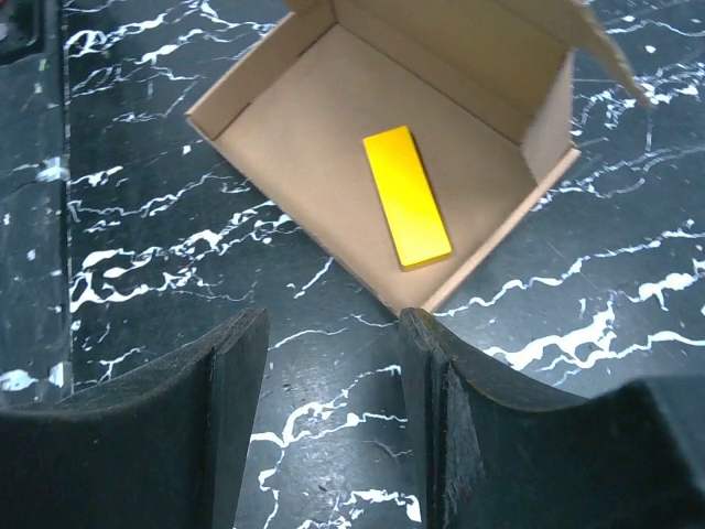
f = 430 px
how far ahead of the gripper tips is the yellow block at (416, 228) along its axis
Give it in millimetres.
93 millimetres

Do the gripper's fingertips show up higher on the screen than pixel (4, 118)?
no

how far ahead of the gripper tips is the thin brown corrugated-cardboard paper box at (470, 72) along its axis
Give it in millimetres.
160 millimetres

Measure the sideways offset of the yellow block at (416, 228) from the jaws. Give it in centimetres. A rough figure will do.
5 centimetres to the right

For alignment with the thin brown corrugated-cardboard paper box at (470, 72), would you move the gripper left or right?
right

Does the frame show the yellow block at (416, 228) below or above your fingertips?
above

